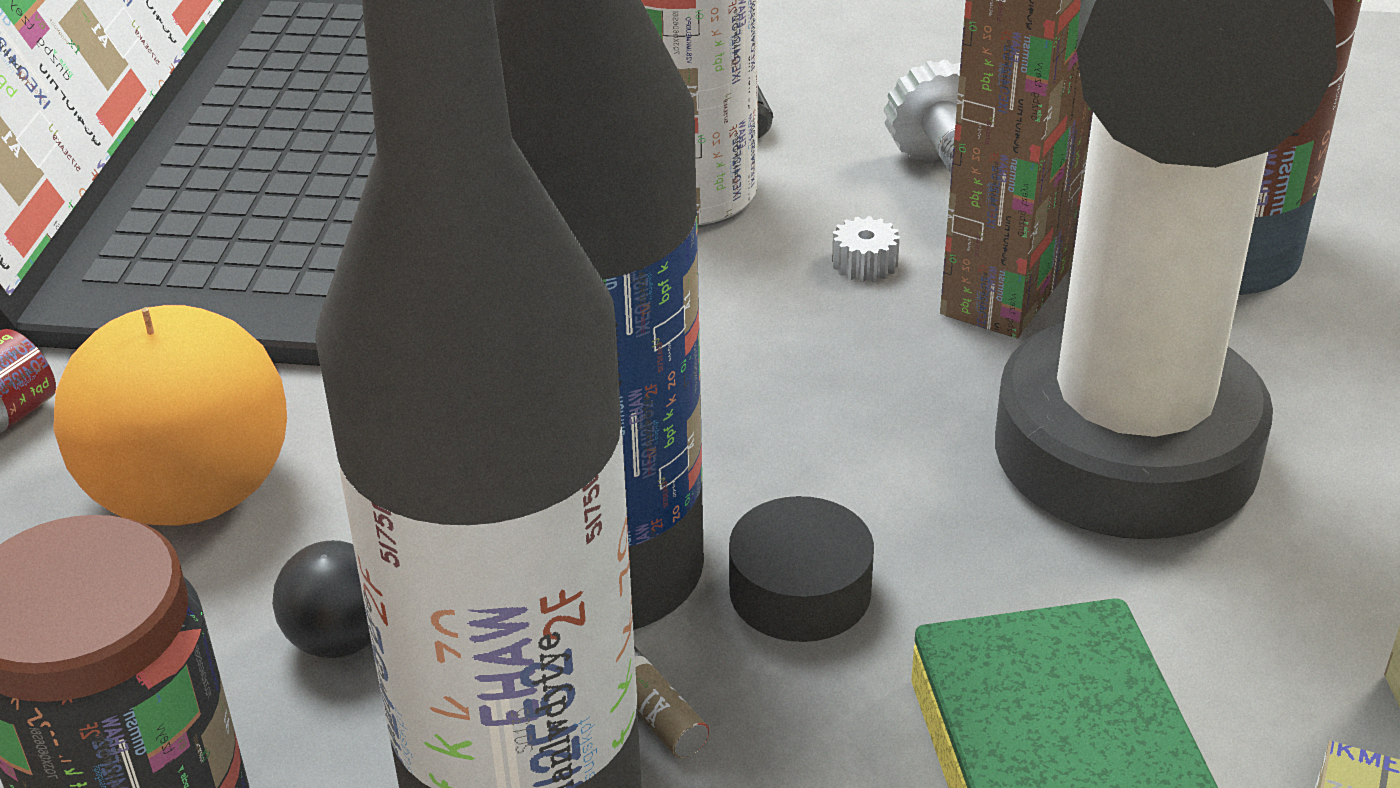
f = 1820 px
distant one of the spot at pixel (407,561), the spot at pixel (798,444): The spot at pixel (798,444)
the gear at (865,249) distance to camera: 78.7 cm
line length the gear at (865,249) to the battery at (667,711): 27.2 cm
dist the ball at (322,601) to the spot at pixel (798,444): 20.3 cm
